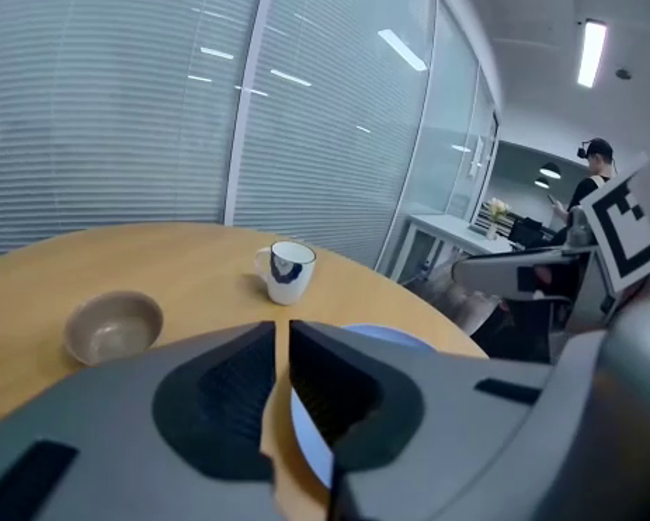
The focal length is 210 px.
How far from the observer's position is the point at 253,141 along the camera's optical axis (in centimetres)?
56.2

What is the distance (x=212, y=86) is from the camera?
1.321 ft

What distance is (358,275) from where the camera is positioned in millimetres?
543

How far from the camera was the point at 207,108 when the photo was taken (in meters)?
0.429

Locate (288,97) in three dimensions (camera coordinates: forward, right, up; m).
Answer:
(0.554, -0.098, 0.525)

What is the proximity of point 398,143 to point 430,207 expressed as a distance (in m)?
0.846

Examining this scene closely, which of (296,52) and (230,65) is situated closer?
(230,65)

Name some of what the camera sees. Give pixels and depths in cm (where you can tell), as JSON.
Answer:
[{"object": "bowl", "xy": [113, 325], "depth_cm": 19.0}, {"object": "person", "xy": [594, 165]}]

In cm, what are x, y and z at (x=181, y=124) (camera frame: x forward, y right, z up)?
(40.8, -37.7, 36.3)

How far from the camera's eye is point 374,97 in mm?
779

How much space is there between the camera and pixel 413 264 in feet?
6.715

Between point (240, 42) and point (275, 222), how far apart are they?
24.52 inches

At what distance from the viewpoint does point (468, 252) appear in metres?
1.274

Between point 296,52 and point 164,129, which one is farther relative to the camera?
point 296,52

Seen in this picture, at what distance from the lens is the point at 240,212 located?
2.183ft

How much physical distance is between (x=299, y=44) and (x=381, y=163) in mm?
686

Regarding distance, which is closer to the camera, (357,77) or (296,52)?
(296,52)

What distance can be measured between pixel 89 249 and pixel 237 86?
58.6cm
